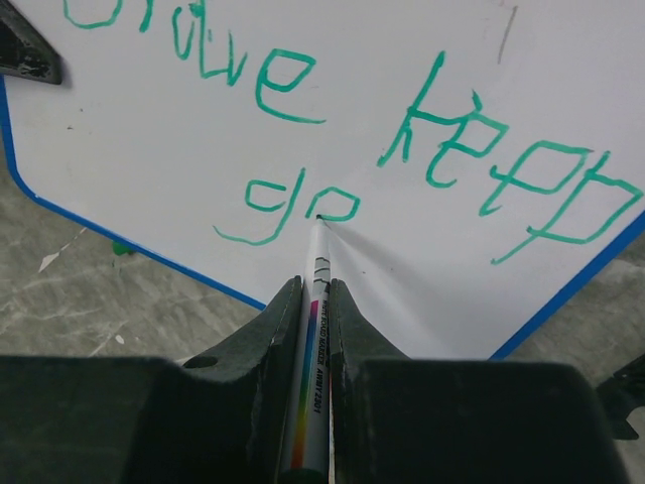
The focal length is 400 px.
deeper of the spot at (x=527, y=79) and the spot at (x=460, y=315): spot at (x=460, y=315)
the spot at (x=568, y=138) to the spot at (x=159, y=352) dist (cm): 28.3
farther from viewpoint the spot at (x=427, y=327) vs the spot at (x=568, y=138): spot at (x=427, y=327)
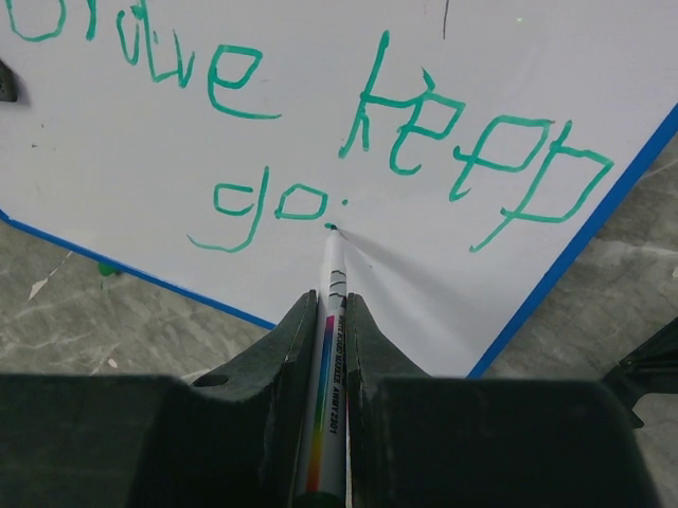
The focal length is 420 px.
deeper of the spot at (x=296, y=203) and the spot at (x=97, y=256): spot at (x=97, y=256)
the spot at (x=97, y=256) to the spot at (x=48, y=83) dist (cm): 9.7
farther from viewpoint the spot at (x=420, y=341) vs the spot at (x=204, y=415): spot at (x=420, y=341)
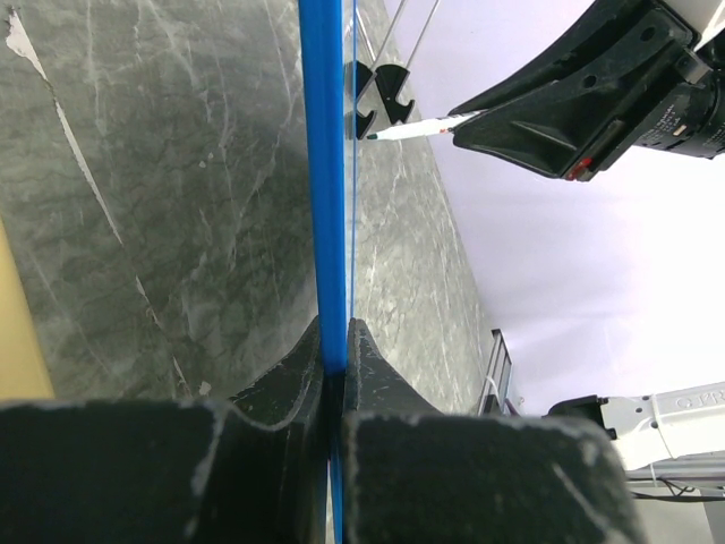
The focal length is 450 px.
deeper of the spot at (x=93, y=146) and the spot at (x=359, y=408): spot at (x=93, y=146)
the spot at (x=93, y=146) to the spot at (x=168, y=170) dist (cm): 3.8
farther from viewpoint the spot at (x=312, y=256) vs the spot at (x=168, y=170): spot at (x=312, y=256)
